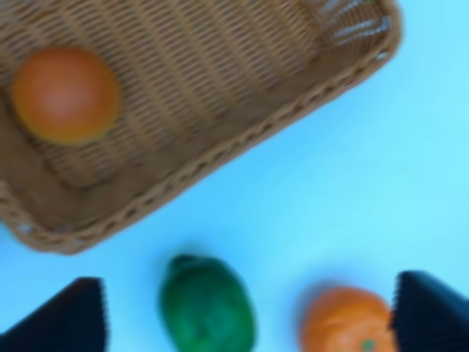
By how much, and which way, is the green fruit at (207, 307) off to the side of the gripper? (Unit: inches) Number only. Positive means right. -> -0.9
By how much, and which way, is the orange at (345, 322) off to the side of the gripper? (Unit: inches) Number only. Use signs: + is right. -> 2.7
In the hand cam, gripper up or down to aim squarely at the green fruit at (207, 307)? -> down
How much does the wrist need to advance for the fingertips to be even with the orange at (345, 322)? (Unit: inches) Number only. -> 5.3
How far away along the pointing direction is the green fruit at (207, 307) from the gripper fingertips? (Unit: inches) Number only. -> 4.8
